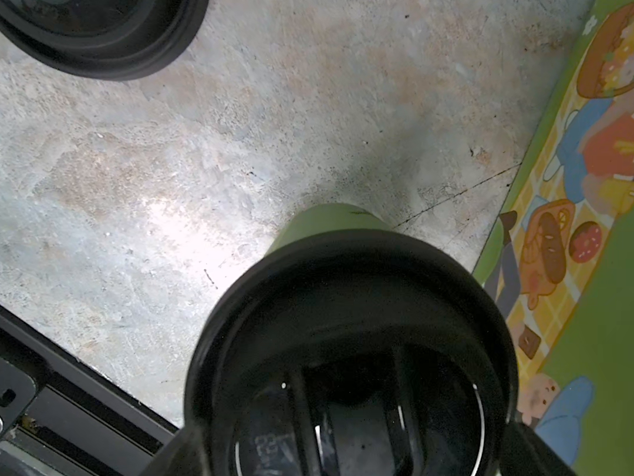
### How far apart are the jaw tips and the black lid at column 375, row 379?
approx. 21 millimeters

